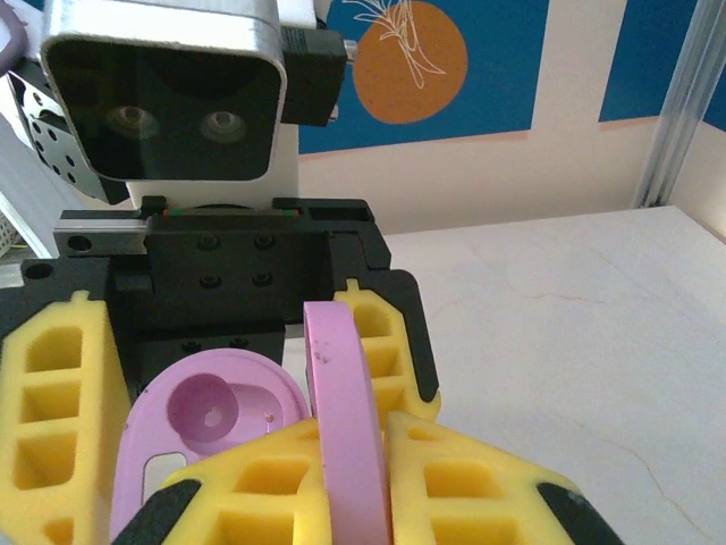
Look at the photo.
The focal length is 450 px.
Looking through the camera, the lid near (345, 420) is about 65 mm away.
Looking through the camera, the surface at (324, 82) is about 104 mm away.
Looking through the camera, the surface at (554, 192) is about 762 mm away.
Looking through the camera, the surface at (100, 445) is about 92 mm away.
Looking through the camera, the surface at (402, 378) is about 117 mm away.
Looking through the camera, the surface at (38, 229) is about 371 mm away.
